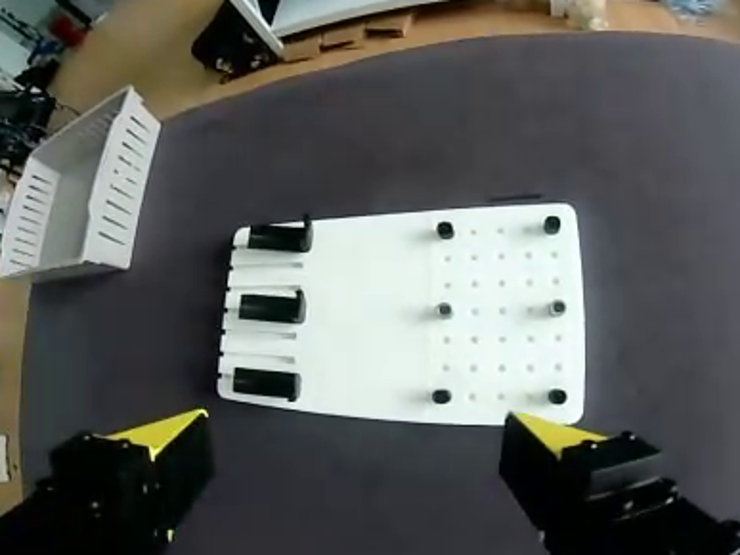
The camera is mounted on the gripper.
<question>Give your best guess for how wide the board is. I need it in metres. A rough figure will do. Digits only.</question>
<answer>0.16</answer>
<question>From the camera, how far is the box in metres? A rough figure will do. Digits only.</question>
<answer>0.38</answer>
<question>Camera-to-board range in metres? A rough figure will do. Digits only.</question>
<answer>0.27</answer>
